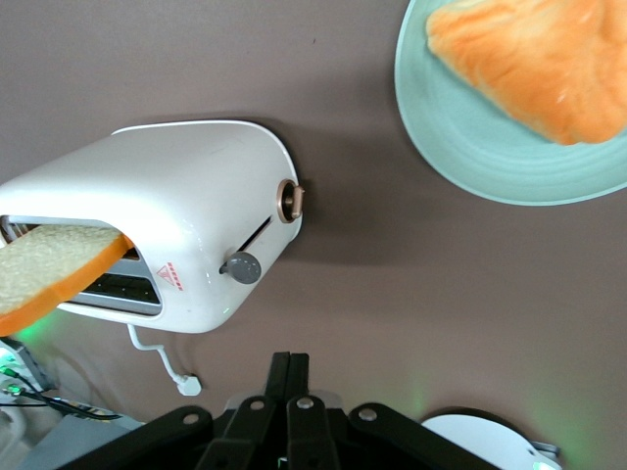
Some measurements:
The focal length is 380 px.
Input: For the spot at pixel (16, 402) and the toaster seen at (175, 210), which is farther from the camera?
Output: The spot at pixel (16, 402)
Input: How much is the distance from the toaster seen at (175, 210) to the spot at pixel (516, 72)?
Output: ~22.9 cm
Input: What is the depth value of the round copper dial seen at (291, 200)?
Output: ~33.9 cm
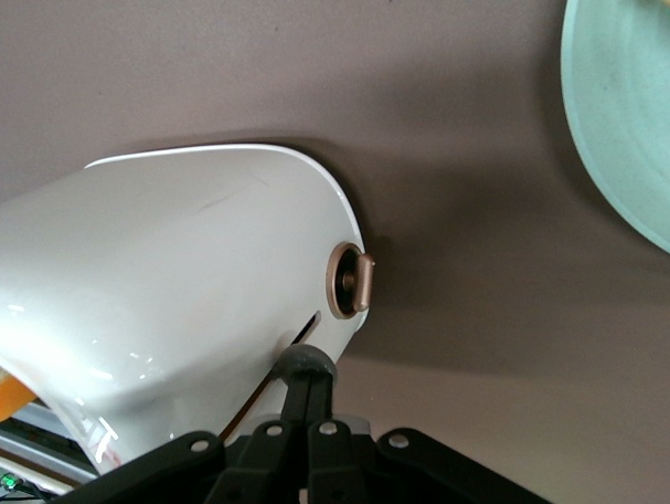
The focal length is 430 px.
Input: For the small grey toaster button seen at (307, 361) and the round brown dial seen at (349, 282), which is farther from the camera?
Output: The round brown dial
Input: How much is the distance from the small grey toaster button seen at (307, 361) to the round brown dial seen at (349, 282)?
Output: ~6.8 cm
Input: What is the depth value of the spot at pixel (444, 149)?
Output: ~20.7 cm
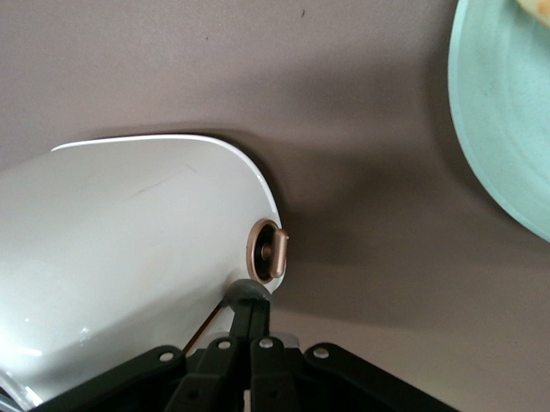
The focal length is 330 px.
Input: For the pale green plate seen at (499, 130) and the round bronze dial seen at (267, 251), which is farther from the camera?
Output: The round bronze dial
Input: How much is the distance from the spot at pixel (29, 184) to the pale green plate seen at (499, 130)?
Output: ~23.0 cm
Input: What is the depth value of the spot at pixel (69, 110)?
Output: ~27.2 cm
